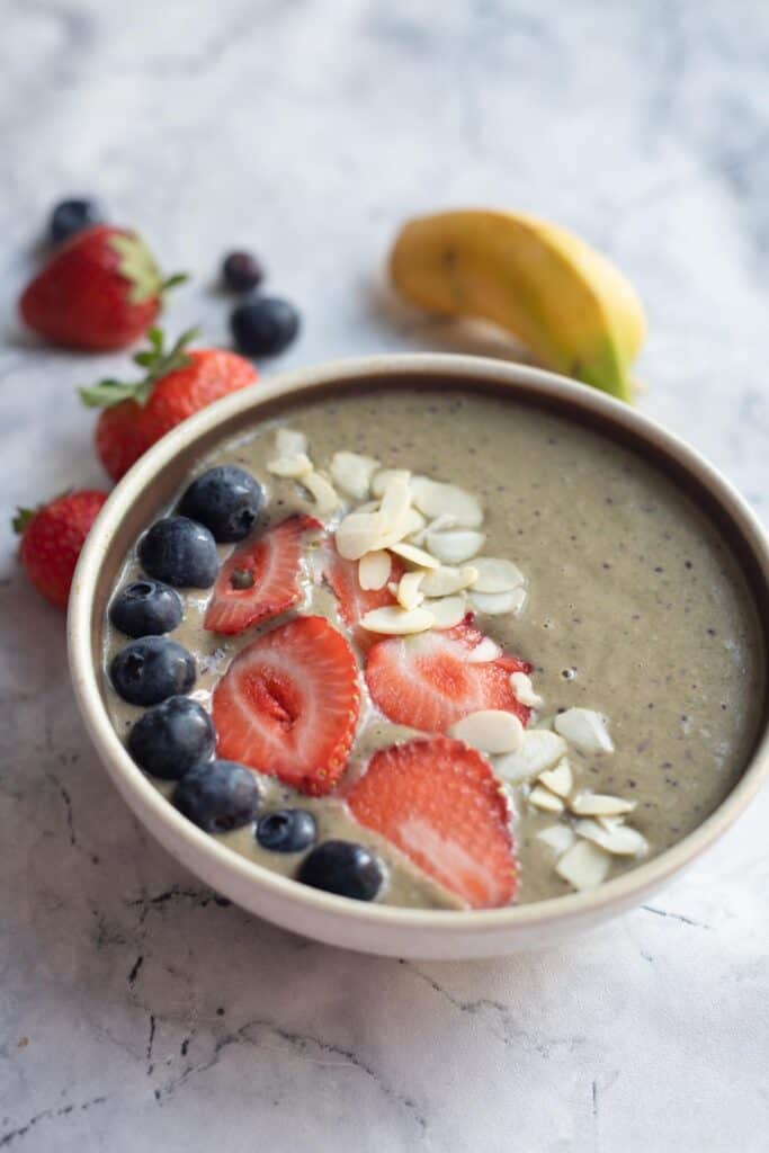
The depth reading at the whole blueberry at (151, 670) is 38.5 centimetres.
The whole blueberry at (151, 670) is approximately 1.6 centimetres in width.
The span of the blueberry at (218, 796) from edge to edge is 1.5 centimetres.
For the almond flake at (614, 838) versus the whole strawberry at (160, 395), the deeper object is the whole strawberry.
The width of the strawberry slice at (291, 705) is 2.7 centimetres.
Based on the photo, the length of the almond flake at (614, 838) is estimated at 1.4 centimetres.
